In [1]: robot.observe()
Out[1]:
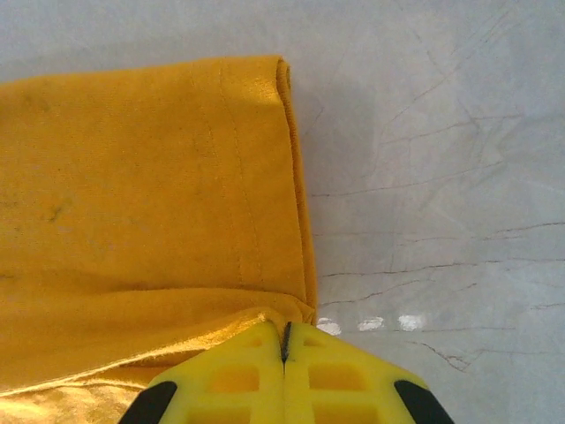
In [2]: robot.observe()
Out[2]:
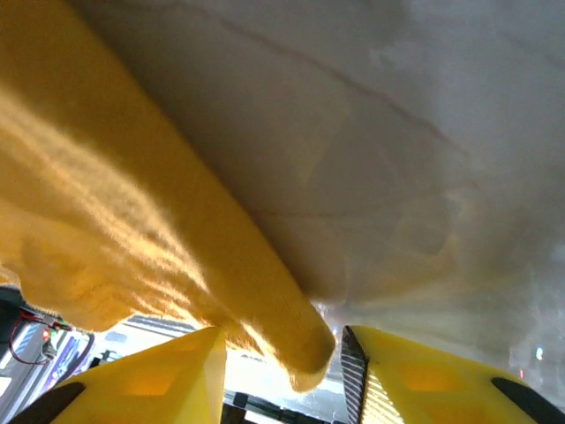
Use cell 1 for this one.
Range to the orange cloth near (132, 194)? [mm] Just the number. 112
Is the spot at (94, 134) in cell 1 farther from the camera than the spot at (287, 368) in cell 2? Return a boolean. True
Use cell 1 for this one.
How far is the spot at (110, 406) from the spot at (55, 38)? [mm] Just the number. 131
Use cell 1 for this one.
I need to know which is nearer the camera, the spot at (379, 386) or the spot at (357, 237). spot at (379, 386)
